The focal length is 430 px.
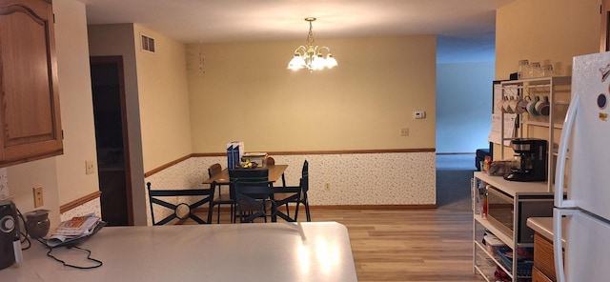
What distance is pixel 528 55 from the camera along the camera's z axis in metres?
3.39

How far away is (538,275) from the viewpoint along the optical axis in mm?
2141

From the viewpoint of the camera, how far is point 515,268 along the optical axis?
2664mm

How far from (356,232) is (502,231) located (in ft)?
6.67

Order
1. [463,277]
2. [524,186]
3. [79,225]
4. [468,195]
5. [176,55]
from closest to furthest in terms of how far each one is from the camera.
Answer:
1. [79,225]
2. [524,186]
3. [463,277]
4. [176,55]
5. [468,195]

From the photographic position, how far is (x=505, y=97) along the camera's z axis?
350 centimetres

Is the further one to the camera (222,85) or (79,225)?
(222,85)

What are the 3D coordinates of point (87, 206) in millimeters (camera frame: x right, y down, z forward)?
(-1690, 507, 3311)

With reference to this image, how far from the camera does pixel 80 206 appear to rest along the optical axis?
10.5 feet

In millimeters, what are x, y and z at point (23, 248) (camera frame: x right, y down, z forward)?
(-1327, 505, 2010)

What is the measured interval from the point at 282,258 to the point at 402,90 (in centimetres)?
417

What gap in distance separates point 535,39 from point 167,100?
3.81m

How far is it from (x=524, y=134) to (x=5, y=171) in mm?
3475

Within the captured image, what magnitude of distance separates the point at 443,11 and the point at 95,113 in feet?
13.6

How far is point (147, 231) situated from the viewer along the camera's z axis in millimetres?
2240

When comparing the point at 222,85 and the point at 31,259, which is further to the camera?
the point at 222,85

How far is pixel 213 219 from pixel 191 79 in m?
1.88

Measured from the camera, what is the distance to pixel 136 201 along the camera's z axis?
14.5 feet

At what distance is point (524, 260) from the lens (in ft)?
8.77

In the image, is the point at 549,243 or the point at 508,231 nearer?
the point at 549,243

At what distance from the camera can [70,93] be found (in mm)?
3068

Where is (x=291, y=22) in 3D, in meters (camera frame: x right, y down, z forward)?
(-0.14, -1.20, 4.32)

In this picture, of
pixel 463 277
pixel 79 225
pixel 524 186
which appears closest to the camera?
pixel 79 225
